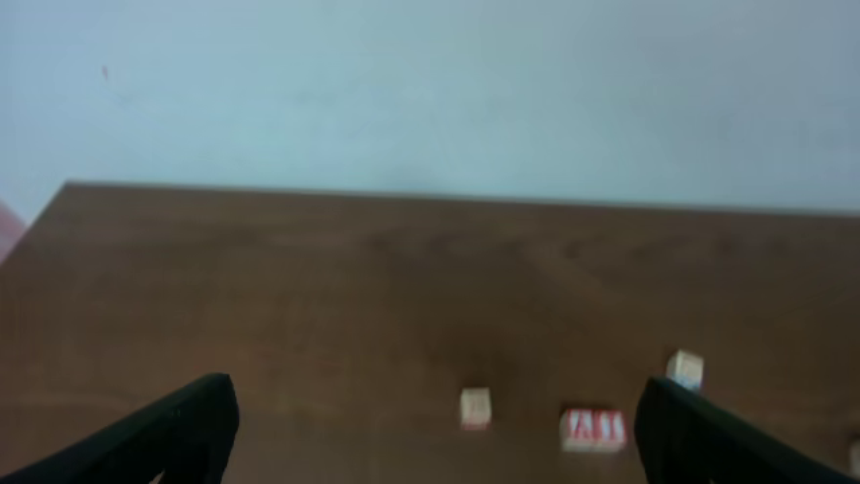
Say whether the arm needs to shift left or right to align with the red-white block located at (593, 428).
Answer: right
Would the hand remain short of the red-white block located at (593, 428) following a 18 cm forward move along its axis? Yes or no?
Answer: yes
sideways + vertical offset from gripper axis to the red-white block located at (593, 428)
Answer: right 17.2 cm, down 31.4 cm
